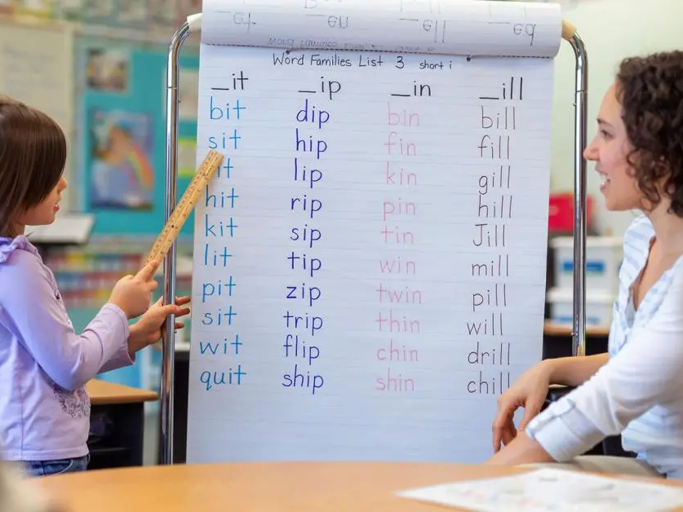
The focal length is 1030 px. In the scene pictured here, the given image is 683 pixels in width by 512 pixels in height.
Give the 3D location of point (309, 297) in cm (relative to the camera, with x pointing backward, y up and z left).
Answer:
(-219, -9, 7)

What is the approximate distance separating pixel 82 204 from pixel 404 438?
2.82 metres

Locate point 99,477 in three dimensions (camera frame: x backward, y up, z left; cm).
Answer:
(-139, -30, 33)

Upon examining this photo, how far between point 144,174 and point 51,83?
589 millimetres

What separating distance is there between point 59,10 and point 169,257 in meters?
2.72

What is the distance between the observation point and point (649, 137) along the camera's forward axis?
1.90 meters

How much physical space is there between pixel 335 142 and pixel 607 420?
2.82ft

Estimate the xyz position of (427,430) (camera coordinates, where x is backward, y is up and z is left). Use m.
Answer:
(-2.20, -0.37, -0.18)

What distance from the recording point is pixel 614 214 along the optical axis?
17.1 ft

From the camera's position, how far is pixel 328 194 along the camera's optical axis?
2.21 metres

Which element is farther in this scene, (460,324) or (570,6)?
(570,6)

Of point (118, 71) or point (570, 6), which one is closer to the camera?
point (118, 71)

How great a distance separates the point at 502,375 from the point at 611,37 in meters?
3.54

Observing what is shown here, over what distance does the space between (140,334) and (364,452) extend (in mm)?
536

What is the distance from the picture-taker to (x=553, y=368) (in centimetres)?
204

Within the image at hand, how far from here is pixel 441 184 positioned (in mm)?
2229

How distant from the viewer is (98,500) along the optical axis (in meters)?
1.25

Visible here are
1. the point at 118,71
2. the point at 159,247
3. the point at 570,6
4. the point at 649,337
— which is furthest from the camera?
the point at 570,6

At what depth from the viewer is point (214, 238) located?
2177 millimetres

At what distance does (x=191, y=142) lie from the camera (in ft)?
16.2

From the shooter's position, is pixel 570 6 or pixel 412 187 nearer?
pixel 412 187

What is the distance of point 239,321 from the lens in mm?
2177

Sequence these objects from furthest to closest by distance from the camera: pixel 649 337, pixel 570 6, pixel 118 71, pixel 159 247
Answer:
1. pixel 570 6
2. pixel 118 71
3. pixel 159 247
4. pixel 649 337
